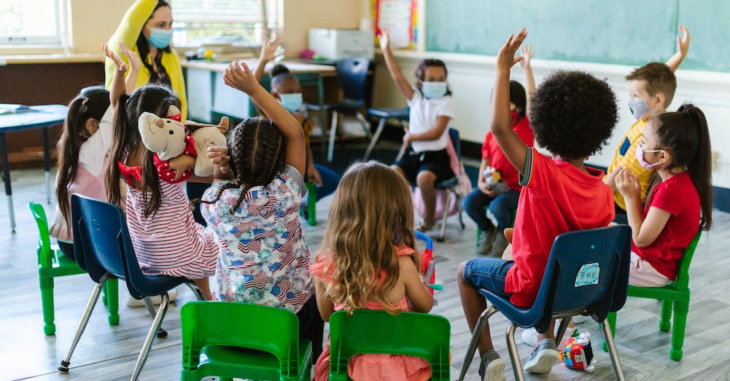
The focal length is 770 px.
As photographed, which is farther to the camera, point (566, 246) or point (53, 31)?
point (53, 31)

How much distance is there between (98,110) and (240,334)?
1266 millimetres

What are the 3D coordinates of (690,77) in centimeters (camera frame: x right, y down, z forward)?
(198, -69, 468)

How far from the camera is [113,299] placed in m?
2.76

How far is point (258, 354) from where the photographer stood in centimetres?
181

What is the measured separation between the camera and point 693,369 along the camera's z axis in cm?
252

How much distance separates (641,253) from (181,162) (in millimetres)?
1495

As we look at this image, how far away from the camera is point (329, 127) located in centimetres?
691

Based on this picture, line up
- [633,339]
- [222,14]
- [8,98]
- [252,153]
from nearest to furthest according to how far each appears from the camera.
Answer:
1. [252,153]
2. [633,339]
3. [8,98]
4. [222,14]

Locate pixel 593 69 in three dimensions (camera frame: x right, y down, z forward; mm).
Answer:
(1543, -816, 5178)

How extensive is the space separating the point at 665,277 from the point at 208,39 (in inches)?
192

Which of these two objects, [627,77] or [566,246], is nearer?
[566,246]

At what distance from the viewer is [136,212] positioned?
2.30 m

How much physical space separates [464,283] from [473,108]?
4000 mm

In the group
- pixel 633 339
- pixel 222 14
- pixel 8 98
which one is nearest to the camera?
pixel 633 339

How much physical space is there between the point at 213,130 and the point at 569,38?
3.77 meters

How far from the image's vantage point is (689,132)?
2.43 metres

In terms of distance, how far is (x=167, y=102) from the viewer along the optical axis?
2.31 meters

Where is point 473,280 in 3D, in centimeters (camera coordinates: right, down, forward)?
(32, 27, 228)

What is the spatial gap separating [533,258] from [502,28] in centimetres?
406

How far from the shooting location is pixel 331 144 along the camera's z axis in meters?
6.05

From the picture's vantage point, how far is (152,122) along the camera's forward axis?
81.5 inches

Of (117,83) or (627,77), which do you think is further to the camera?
(627,77)
